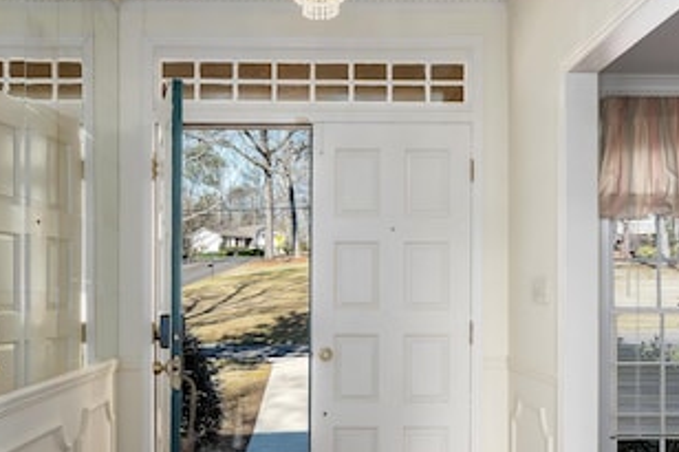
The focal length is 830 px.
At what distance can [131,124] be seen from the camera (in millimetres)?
4247

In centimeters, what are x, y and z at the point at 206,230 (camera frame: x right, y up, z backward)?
(-91, -4, -558)

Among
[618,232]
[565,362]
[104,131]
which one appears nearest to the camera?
[565,362]

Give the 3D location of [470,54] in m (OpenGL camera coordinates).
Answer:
(0.67, 0.88, -4.40)

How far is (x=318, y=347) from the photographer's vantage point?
13.9 ft

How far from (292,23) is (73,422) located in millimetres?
2272

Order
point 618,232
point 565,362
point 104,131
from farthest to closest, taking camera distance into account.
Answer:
point 618,232 → point 104,131 → point 565,362

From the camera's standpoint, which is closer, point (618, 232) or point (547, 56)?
point (547, 56)

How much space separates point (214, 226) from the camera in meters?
5.57

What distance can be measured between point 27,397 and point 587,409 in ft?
7.13

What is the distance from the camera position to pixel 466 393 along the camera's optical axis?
13.9 ft

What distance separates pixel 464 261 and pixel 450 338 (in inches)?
16.0

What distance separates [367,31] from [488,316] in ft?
5.23

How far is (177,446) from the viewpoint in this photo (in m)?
3.32

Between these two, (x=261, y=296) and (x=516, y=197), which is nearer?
(x=516, y=197)

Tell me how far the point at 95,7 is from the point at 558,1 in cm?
206

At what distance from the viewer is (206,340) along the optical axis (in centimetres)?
594

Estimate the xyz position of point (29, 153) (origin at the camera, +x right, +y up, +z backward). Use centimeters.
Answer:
(-110, 26, -293)

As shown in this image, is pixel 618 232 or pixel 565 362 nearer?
pixel 565 362

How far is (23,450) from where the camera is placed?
107 inches

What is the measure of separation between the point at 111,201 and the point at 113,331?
2.11 feet

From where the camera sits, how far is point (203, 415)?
19.2 feet

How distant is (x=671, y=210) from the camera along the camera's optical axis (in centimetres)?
519
